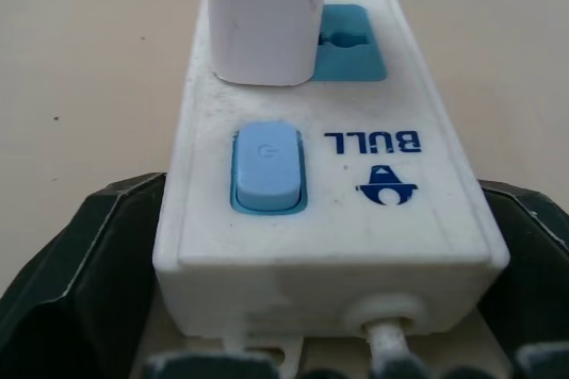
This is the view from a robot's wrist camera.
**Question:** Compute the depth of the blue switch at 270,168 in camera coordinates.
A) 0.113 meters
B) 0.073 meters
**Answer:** B) 0.073 meters

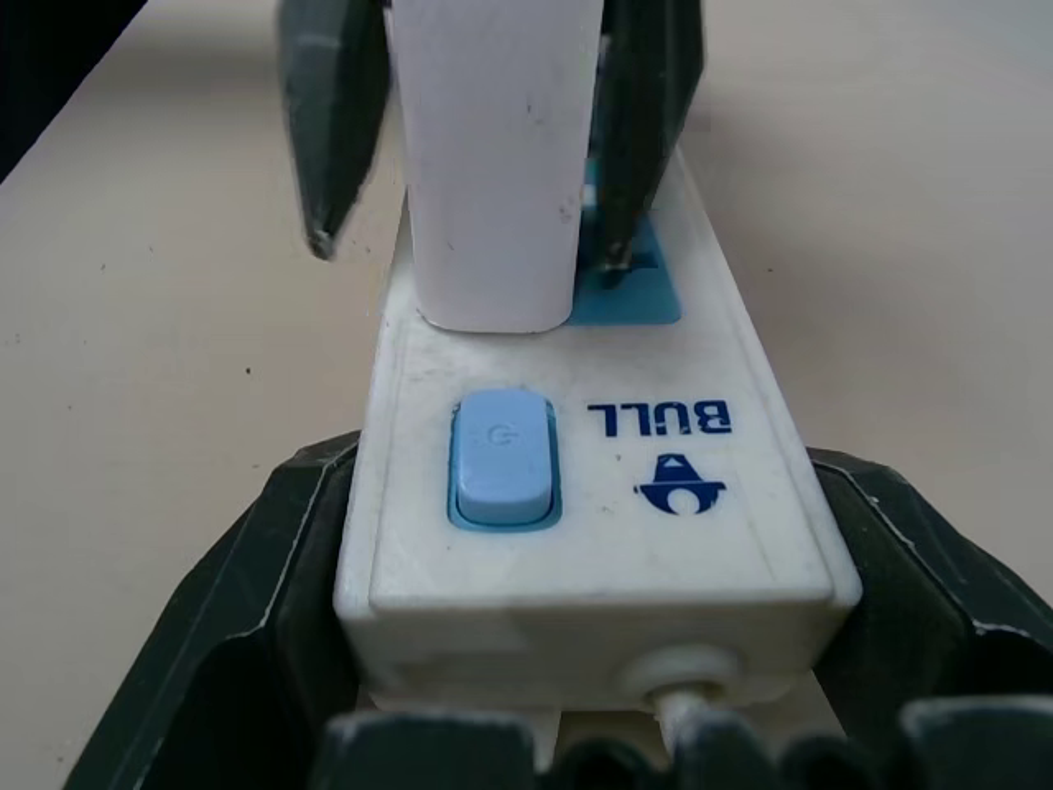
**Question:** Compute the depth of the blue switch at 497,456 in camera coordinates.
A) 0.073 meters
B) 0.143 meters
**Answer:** A) 0.073 meters

